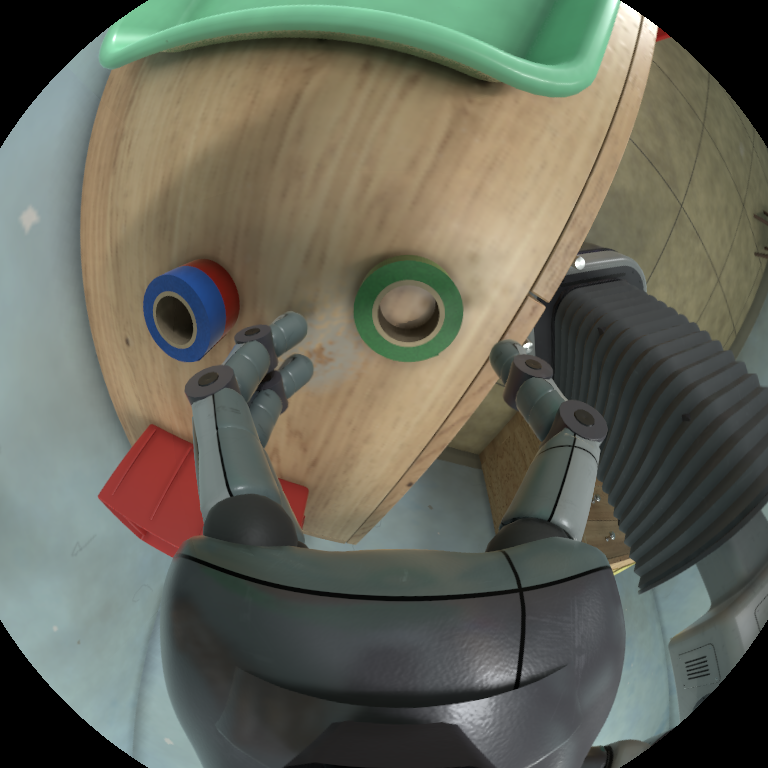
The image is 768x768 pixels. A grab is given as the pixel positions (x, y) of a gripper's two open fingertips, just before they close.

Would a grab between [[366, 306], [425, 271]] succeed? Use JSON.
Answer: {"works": false, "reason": "too_narrow"}

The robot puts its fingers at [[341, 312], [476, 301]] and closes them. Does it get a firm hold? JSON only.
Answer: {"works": true}

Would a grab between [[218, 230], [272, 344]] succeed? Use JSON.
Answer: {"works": false, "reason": "slips"}

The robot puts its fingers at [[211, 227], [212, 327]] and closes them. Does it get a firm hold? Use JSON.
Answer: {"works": false, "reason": "finger_hits_object"}

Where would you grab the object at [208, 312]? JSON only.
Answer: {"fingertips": [[174, 253], [227, 352]]}

